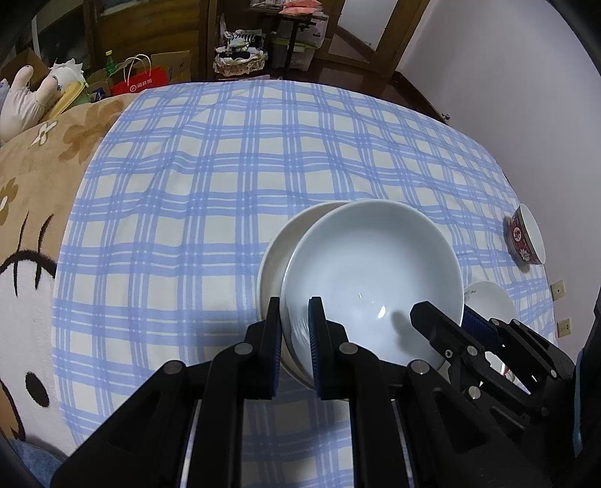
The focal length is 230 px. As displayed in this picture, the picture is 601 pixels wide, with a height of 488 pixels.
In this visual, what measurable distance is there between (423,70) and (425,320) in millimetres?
2095

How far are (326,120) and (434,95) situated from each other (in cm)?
170.1

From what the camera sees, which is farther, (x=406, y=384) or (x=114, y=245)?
(x=114, y=245)

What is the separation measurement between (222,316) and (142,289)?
7.5 centimetres

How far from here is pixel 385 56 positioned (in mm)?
1395

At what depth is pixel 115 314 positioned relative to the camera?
0.485 ft

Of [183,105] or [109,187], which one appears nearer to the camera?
[109,187]

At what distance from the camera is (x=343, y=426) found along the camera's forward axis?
0.490ft

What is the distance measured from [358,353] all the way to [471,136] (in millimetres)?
1639

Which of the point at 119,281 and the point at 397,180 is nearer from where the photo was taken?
the point at 119,281

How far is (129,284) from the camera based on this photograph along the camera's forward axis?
0.526 ft

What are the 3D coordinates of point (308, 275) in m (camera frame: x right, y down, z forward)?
(0.006, 0.018, 0.132)

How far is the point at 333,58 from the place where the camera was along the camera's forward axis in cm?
144.5

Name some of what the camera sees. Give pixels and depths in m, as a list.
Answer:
- soft checked cloth (225, 169): 0.232 m

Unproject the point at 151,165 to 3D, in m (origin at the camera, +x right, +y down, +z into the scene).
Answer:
(-0.164, -0.089, 0.212)

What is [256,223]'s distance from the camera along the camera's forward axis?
0.210 metres

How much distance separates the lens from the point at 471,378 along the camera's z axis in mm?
70

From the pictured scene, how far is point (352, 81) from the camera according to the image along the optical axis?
54.00 inches
